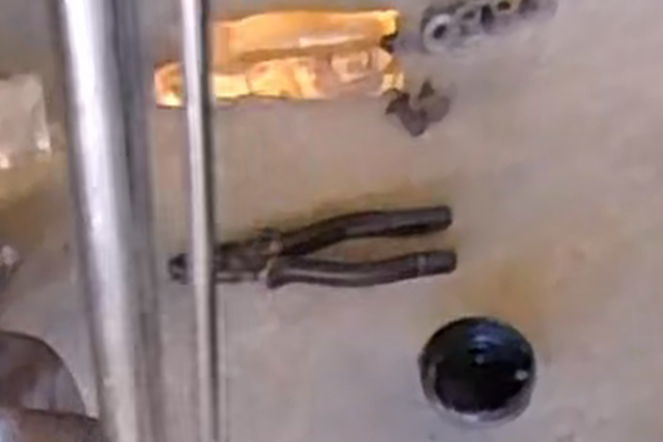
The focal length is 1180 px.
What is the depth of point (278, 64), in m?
0.881
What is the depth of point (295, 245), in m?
0.819
